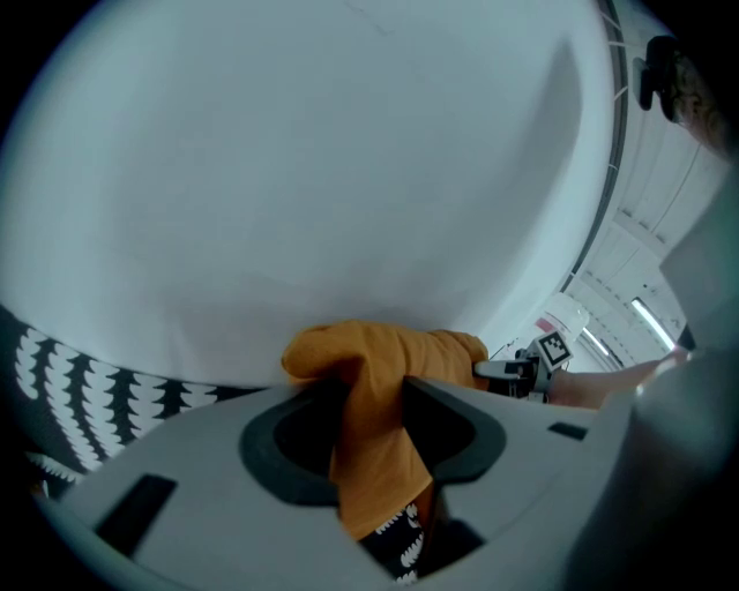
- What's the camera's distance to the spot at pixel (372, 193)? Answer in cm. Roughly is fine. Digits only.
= 12
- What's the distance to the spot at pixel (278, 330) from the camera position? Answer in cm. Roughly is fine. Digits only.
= 15
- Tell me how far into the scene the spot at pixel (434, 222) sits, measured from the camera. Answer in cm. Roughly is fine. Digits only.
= 16
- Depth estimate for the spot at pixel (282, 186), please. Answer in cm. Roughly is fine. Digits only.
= 9
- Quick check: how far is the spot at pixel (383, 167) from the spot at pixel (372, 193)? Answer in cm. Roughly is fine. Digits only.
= 2
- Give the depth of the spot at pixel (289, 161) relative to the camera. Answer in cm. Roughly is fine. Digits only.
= 8
